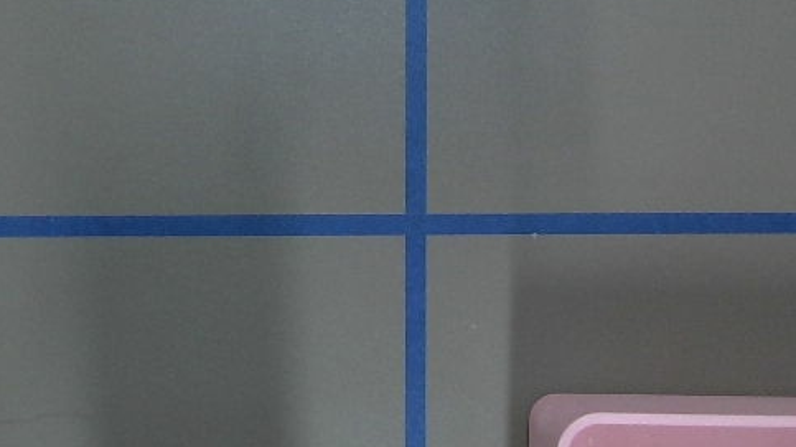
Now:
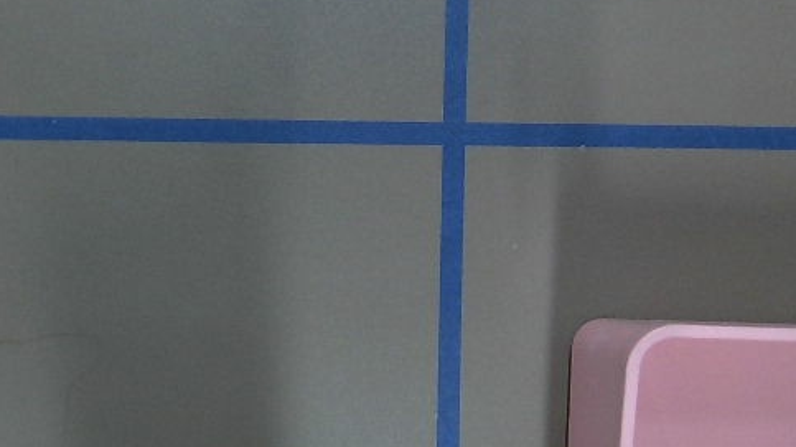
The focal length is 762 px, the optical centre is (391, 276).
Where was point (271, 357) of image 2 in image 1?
[249, 433]
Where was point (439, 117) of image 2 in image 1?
[401, 210]
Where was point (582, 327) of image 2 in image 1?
[538, 402]
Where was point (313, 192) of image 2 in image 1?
[287, 280]
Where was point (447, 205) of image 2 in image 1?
[410, 290]
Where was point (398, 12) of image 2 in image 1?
[362, 116]
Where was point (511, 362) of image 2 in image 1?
[473, 434]
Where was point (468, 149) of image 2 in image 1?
[429, 238]
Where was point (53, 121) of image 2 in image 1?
[50, 219]
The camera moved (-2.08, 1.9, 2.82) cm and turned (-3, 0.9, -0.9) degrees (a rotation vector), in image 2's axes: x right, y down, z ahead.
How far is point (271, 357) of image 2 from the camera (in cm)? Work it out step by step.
Match in image 1: (249, 433)
Lens distortion: small
With the camera's turn undone = (249, 433) rotated by (3, -0.9, 0.9) degrees = (236, 390)
Disparity in x = 236 - 271 = -35 px
Pixels from centre = 236 - 391 = -155 px
Depth = (focal length * move right - pixels from centre * move ahead) / disparity = (762 * (-2.08) - (-155) * 2.82) / (-35) = (-1584.96 - (-437.1)) / (-35) = -1147.86 / (-35) = 32.8 cm
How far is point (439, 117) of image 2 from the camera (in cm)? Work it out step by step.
Match in image 1: (401, 210)
Lens distortion: small
With the camera's turn undone = (401, 210) rotated by (3, -0.9, 0.9) degrees = (390, 170)
Disparity in y = 170 - 117 = 53 px
Pixels from centre = 170 - 276 = -106 px
Depth = (focal length * move down - pixels from centre * move ahead) / disparity = (762 * 1.9 - (-106) * 2.82) / 53 = (1447.8 - (-298.92)) / 53 = 1746.72 / 53 = 33.0 cm
